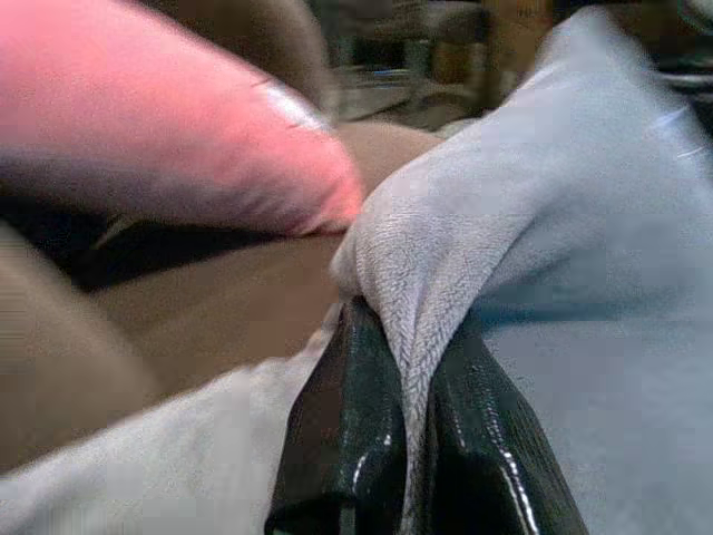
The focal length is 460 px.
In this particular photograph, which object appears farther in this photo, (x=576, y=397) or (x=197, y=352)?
(x=197, y=352)

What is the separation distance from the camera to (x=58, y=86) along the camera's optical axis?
0.289 meters

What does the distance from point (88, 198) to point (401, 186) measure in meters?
0.301

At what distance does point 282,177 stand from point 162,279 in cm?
14.4

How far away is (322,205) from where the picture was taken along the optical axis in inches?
15.29

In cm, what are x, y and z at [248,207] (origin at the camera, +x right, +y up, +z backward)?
(-8.9, 4.8, -36.7)

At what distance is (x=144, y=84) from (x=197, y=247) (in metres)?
0.154

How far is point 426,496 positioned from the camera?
0.212 feet

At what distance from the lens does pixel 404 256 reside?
3.11 inches

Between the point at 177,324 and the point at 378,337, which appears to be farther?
the point at 177,324

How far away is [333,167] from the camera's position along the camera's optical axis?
397mm

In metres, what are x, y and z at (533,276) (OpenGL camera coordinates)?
(0.037, -0.002, -0.097)

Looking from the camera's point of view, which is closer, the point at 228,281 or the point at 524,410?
the point at 524,410

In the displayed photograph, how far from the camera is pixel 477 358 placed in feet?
0.225

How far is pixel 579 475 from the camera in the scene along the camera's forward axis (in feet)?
0.280

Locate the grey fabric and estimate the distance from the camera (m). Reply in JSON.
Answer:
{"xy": [579, 224], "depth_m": 0.102}

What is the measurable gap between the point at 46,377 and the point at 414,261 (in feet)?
0.500

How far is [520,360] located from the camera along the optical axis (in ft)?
0.335
